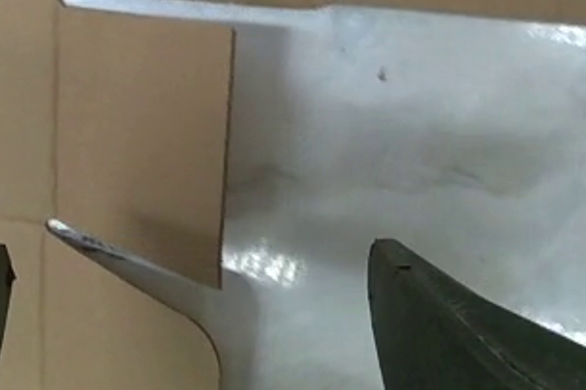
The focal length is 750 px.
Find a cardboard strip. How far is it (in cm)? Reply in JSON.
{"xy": [144, 85], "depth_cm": 18.1}
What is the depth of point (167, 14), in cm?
17.7
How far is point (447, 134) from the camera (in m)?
0.164
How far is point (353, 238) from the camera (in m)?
0.175
